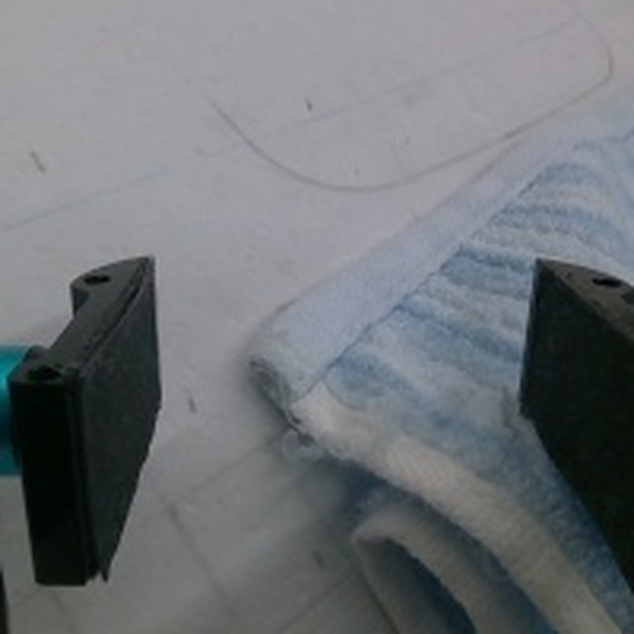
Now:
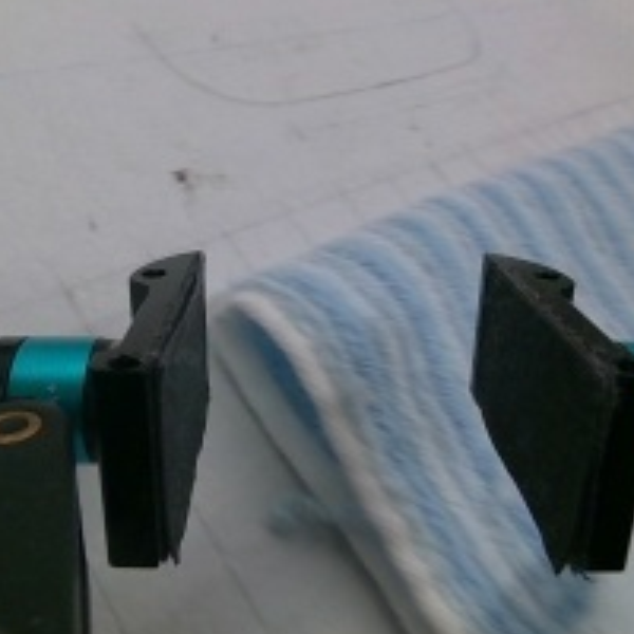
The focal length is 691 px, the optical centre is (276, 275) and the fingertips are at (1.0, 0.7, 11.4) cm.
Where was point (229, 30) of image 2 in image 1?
[325, 90]
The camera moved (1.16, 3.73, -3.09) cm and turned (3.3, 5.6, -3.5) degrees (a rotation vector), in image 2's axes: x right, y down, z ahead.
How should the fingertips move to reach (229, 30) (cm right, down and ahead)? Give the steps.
In image 1: (325, 90)
Lens distortion: small
Corrected for the turn = (325, 90) rotated by (-3.3, -5.6, 3.5) degrees = (267, 134)
Disparity in y = 134 - 30 = 104 px
Pixels from centre = 134 - 275 = -141 px
Depth = (focal length * move down - pixels from centre * move ahead) / disparity = (691 * 3.73 - (-141) * (-3.09)) / 104 = (2577.43 - 435.69) / 104 = 2141.74 / 104 = 20.6 cm
Right of the camera = (x - centre x) * depth / focal length = (229 - 276) * 20.6 / 691 = -1.4 cm
Down from the camera = (y - centre y) * depth / focal length = (30 - 275) * 20.6 / 691 = -7.3 cm
From the fingertips = (right, down, depth) - fingertips = (-1.4, -7.3, 20.6) - (1.0, 0.7, 11.4) = (-2.4, -8.0, 9.2) cm
Between the fingers? no
